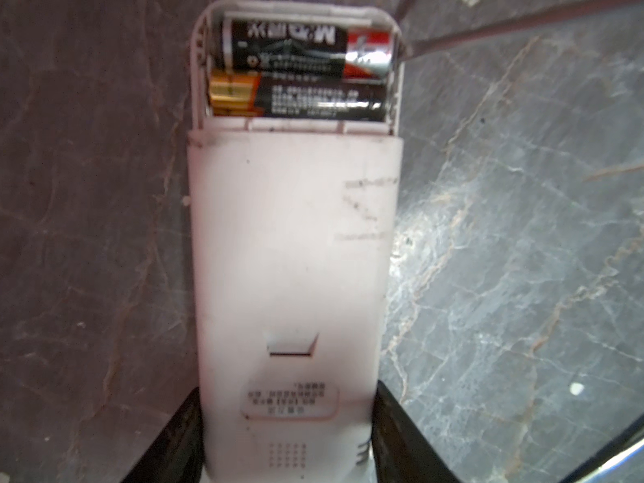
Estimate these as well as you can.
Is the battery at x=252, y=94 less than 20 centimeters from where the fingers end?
Yes.

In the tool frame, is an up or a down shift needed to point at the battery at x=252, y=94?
Up.

